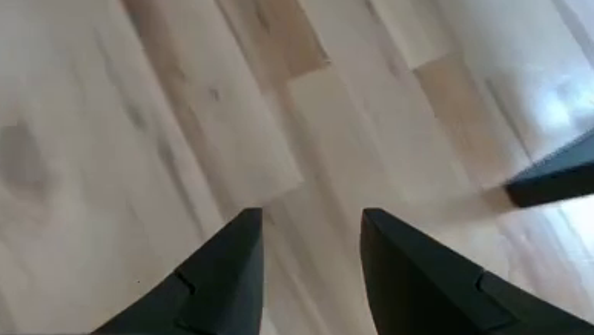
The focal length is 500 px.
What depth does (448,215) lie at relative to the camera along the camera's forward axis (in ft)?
0.85

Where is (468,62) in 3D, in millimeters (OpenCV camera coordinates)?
(100, -62, 292)

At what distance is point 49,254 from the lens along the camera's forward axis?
0.619 ft

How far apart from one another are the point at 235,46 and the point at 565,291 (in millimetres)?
215

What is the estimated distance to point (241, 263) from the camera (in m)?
0.08

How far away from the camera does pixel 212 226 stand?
0.703 ft

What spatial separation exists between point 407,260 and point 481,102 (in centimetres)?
23.1

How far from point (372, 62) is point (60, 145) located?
0.527 ft

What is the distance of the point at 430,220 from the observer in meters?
0.26

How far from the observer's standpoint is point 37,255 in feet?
0.61

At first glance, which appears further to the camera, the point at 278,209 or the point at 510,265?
the point at 510,265

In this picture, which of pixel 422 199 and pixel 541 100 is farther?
pixel 541 100

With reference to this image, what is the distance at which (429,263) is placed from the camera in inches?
3.08

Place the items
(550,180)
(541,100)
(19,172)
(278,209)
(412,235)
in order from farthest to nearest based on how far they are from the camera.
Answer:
1. (541,100)
2. (550,180)
3. (278,209)
4. (19,172)
5. (412,235)

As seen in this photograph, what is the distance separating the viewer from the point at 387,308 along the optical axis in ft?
0.29

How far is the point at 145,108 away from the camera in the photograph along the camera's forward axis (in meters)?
0.22

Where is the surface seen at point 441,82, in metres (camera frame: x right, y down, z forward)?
(0.080, -0.048, 0.281)

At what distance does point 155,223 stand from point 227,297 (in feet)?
0.49

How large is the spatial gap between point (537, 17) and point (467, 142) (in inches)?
4.52

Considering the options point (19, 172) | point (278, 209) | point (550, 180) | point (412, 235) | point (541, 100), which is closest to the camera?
point (412, 235)

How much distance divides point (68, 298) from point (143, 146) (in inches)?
2.65

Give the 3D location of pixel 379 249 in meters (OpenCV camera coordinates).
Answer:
(0.015, 0.015, 0.092)

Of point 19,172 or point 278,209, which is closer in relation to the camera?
point 19,172
